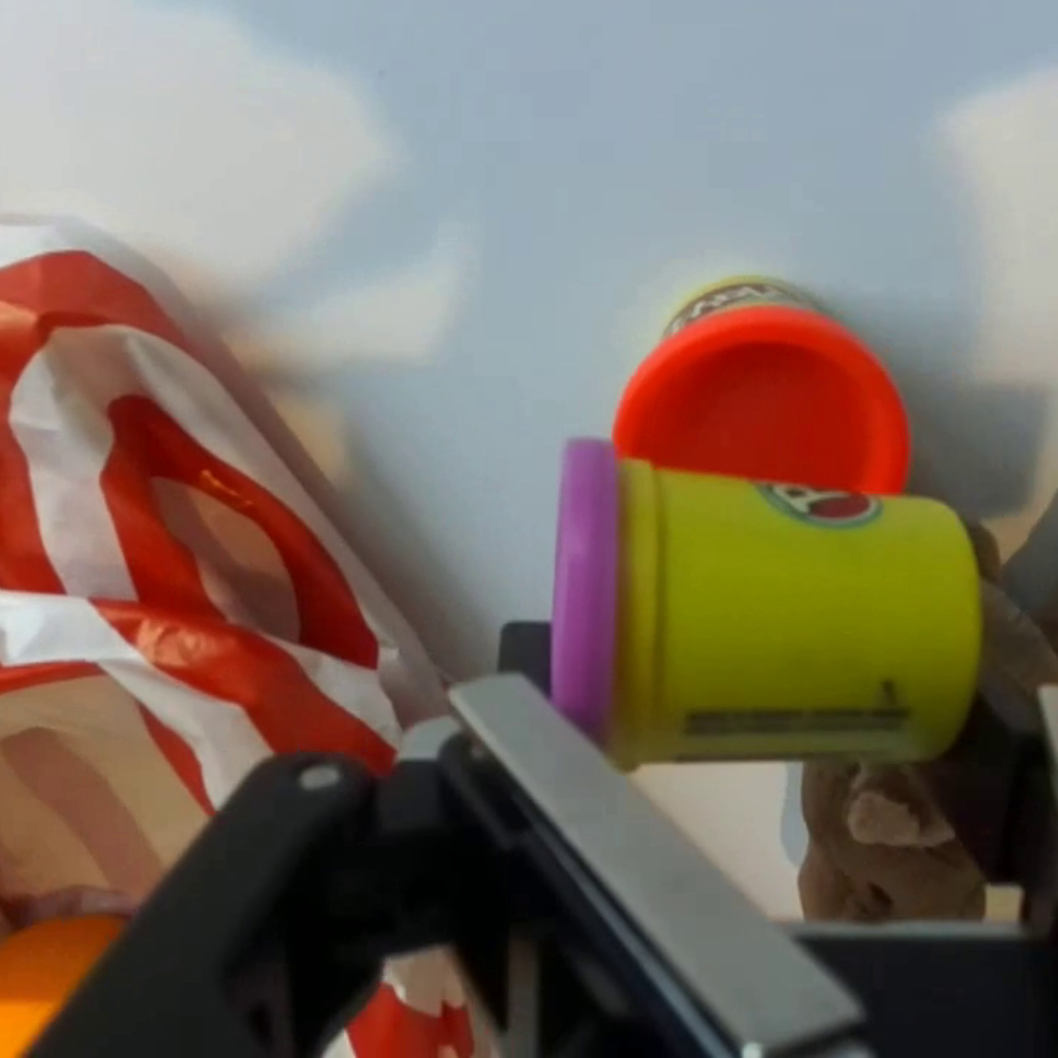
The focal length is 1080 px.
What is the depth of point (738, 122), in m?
0.217
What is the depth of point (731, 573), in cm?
13.8
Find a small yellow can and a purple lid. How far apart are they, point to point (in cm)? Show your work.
Small yellow can: at (763, 600), depth ≈ 13.8 cm
Purple lid: at (587, 479), depth ≈ 13.9 cm
Gap in the image plane ≈ 2.7 cm
Depth gap = 13.9 - 13.8 = 0.1 cm
Total distance = sqrt(gap in the image plane^2 + depth gap^2) = sqrt(2.7^2 + 0.1^2) = 2.7 cm
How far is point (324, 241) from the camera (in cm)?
23.8
